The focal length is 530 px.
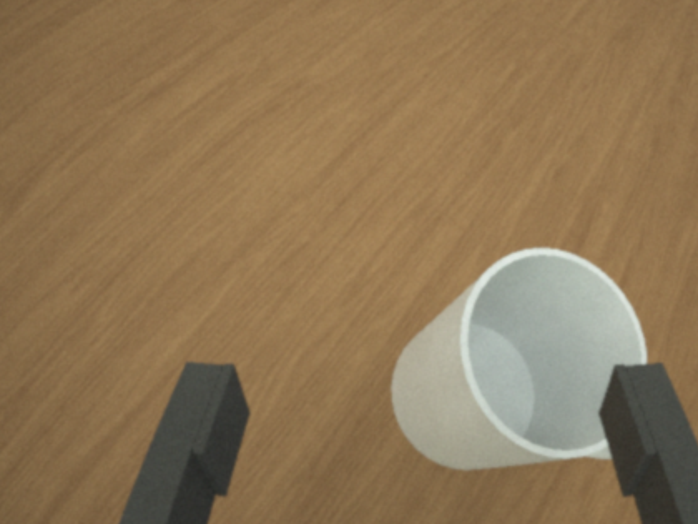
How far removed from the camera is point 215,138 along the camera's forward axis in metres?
0.337

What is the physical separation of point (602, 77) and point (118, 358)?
46.3 cm

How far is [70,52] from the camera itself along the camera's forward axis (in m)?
0.342

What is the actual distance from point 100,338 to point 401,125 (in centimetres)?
24.4

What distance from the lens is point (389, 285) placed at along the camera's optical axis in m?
0.320

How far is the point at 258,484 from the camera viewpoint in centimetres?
26.2

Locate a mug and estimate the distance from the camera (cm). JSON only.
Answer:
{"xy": [519, 363], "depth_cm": 31.0}

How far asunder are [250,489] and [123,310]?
11.9 cm

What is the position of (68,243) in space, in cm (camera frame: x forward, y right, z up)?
(29.1, -16.9, 0.8)

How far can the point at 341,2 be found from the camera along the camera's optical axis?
0.410 meters

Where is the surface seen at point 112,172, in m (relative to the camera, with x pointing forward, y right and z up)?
(0.314, -0.152, 0.053)

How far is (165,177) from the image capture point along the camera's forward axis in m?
0.320

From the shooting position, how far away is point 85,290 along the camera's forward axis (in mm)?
284

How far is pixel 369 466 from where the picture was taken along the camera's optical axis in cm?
27.6

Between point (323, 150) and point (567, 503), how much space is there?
0.275 meters
